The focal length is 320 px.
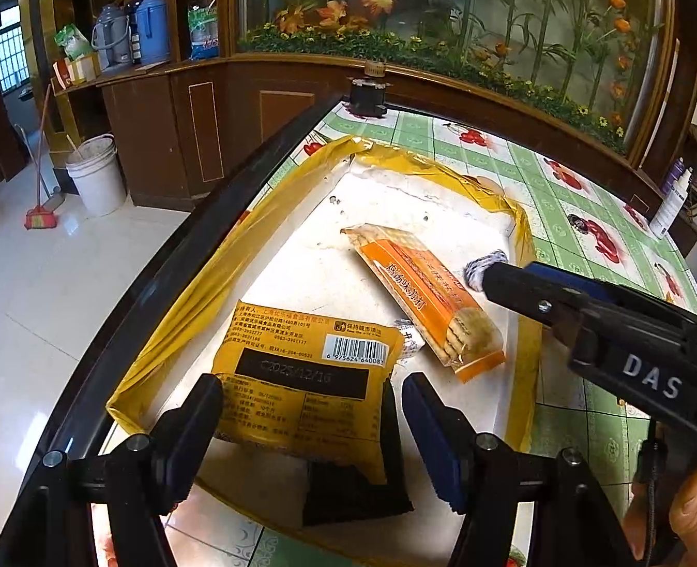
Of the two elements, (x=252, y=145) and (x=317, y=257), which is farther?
(x=252, y=145)

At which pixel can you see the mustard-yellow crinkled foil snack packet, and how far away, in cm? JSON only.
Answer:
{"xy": [306, 368], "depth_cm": 13.7}

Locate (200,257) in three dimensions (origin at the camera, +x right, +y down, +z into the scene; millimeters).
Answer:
(-108, -20, 216)

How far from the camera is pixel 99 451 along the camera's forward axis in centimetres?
11.2

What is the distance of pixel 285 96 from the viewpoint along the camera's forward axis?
107.5 cm

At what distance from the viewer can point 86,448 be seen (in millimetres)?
109

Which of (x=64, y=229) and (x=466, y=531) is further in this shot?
(x=64, y=229)

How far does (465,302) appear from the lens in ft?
0.616

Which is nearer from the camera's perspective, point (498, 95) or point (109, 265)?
point (498, 95)

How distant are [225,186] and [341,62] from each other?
96.5 cm

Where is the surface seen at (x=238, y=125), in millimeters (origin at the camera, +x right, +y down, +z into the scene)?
(-453, -684, 1191)

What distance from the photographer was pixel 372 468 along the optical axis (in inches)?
4.42

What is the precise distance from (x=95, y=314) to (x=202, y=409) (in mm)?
1273

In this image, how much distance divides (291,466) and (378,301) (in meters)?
0.119

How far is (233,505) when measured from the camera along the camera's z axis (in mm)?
93

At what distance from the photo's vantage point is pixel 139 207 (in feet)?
4.554

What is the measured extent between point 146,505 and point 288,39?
133.5 cm

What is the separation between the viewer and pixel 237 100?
1.105 meters
